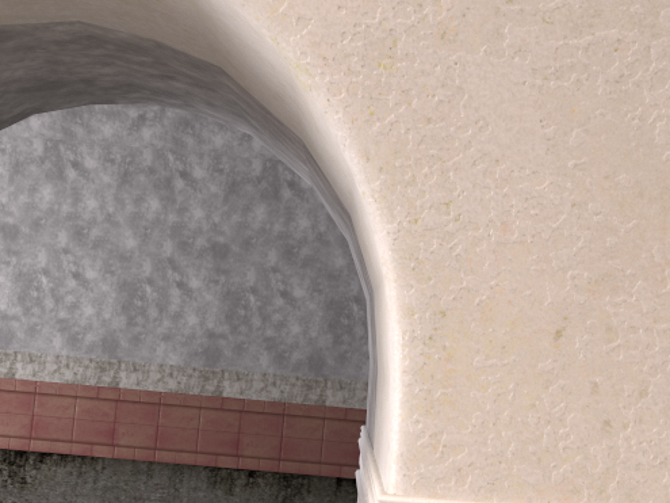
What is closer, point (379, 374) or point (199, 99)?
point (379, 374)

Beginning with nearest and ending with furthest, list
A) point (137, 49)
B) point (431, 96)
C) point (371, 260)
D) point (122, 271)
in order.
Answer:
point (431, 96), point (371, 260), point (137, 49), point (122, 271)

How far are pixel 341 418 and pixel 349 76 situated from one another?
8.58 metres

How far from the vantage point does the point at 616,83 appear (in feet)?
10.9

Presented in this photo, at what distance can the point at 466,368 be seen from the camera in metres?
3.51

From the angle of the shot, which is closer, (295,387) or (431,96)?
(431,96)

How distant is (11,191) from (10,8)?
6888 millimetres

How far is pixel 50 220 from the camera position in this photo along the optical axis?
37.6ft

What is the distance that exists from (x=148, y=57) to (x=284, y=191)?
5858 mm

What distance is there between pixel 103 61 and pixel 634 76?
3.07m

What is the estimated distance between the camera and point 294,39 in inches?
130

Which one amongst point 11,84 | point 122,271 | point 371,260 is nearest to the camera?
point 371,260

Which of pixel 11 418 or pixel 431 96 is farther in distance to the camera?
pixel 11 418

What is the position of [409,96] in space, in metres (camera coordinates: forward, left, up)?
(3.35, -0.21, 0.43)

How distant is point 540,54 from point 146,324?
28.9ft

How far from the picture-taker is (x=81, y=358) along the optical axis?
460 inches

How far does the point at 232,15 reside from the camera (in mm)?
3541

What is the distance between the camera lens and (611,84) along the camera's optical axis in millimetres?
3316

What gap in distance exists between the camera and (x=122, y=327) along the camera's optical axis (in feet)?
38.3

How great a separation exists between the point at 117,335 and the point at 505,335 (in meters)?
8.61

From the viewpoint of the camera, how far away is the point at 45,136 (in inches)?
433

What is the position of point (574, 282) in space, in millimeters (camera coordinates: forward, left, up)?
(3476, -699, -91)

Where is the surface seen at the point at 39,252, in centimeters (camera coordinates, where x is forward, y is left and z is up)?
(1158, 282, -1)
